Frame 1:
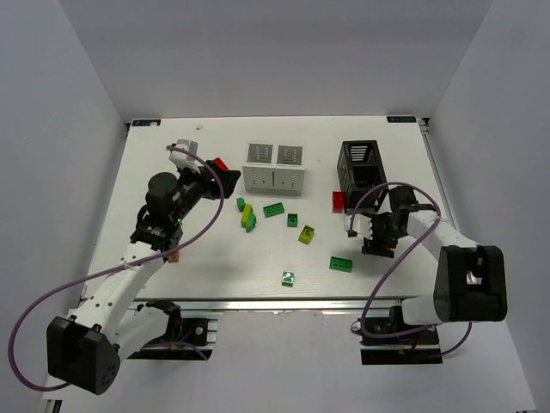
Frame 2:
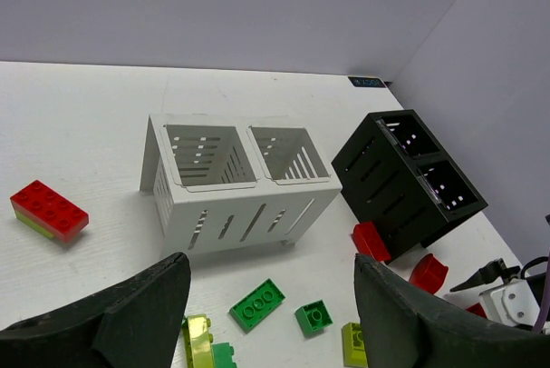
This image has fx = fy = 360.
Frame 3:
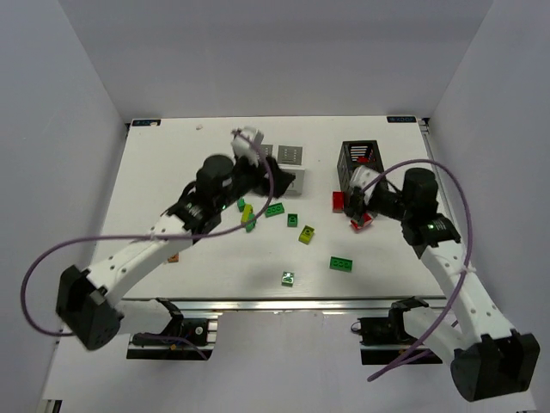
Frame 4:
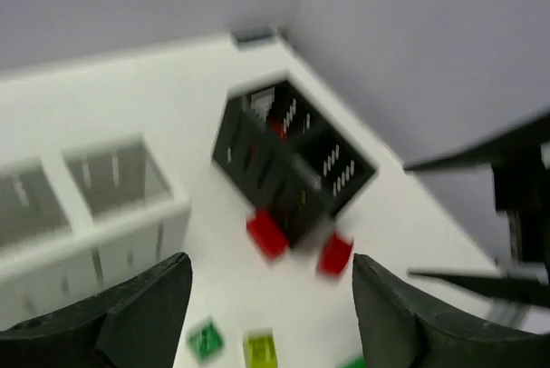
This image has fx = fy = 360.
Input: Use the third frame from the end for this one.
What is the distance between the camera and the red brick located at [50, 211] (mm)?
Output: 349 mm
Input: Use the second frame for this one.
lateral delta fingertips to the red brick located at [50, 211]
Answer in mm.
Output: 227 mm to the left
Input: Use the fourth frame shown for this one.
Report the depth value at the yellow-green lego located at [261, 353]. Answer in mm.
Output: 403 mm
